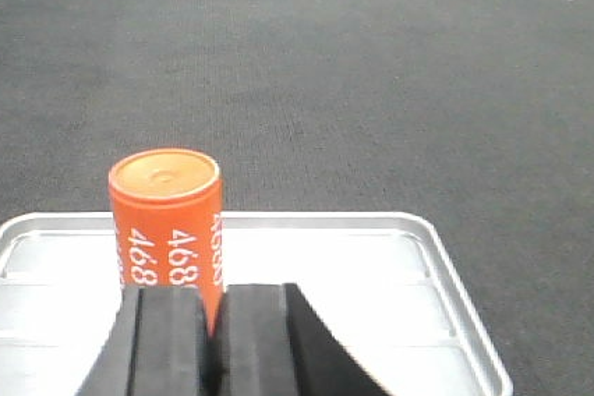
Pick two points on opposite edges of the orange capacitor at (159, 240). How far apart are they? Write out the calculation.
Actual size ≈ 4.3 cm
Edges: (116, 240), (221, 240)
Apparent size = 221 - 116 = 105 px
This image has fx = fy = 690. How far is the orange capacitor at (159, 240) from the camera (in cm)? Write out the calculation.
Distance from the camera = focal length · actual size / apparent size = 690 · 4.3 / 105 = 28.3 cm
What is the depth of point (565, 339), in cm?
30.6
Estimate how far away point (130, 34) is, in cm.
73.6
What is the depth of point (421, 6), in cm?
79.4
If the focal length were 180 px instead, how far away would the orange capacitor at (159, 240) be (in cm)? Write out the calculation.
Distance from the camera = focal length · actual size / apparent size = 180 · 4.3 / 105 = 7.4 cm
